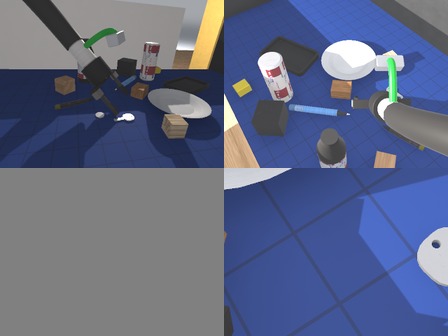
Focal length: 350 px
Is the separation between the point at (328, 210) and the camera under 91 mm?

no

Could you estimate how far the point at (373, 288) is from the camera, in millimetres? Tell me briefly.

In camera coordinates, the point at (373, 288) has a depth of 150 mm.

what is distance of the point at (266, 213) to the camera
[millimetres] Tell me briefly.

Looking through the camera, the point at (266, 213) is about 167 mm away.

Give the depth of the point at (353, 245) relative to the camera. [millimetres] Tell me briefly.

The point at (353, 245) is at a depth of 157 mm.

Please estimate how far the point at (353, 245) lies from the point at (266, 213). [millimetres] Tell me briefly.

Measured point to point, the point at (353, 245) and the point at (266, 213) are 44 mm apart.

